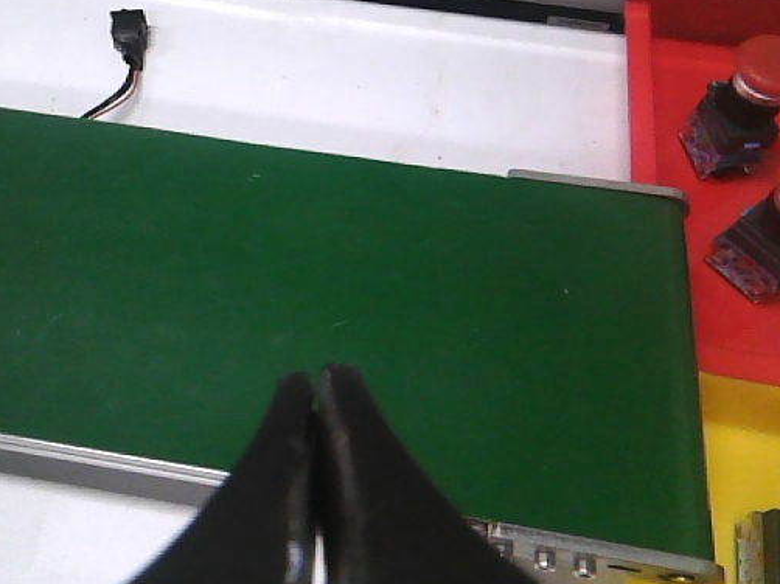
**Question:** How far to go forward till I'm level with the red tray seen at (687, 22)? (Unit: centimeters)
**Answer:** About 37.4 centimeters.

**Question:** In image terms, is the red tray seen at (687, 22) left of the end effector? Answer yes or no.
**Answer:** No

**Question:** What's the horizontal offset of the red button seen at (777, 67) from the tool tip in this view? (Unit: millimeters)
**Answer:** Probably 210 millimeters to the right.

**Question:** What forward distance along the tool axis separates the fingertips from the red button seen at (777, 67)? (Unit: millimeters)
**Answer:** About 265 millimeters, forward only.

